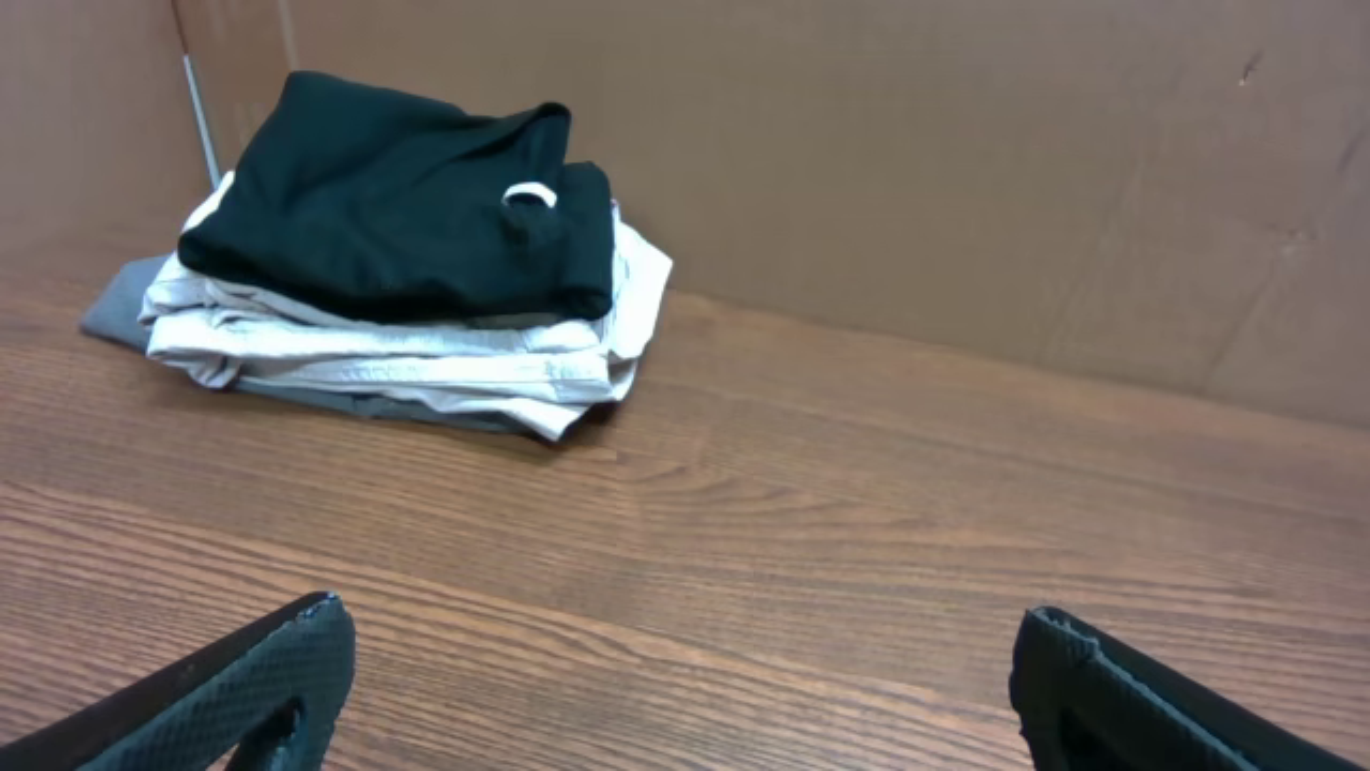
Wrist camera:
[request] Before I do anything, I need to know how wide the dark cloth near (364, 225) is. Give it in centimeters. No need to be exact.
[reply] around 21cm
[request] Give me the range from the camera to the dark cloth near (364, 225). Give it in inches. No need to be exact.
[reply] around 15in
